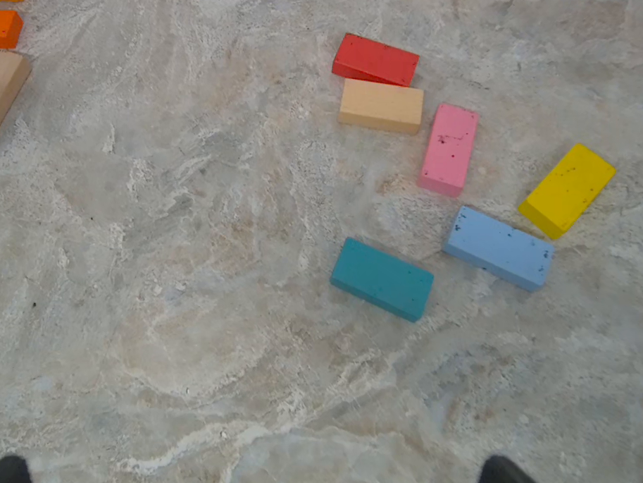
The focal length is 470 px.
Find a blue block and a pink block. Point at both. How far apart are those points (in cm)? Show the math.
Blue block: at (370, 272), depth ~ 30.8 cm
Pink block: at (454, 122), depth ~ 34.5 cm
Gap in the image plane ~ 12.1 cm
Depth gap = 34.5 - 30.8 = 3.7 cm
Straight-line distance = sqrt(gap in the image plane**2 + depth gap**2) = sqrt(12.1**2 + 3.7**2) = 12.7 cm
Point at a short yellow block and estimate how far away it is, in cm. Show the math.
Pixel: (558, 202)
Edge pixels: (536, 226), (598, 155)
Span in pixels = sqrt((598 - 536)**2 + (226 - 155)**2) = 94 px
Physical span ~ 6.6 cm
Distance from the camera = focal length * physical span / span in pixels = 470 * 6.6 / 94 = 33.0 cm
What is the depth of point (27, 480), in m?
0.094
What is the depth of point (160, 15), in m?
0.418
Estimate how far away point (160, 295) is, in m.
0.323
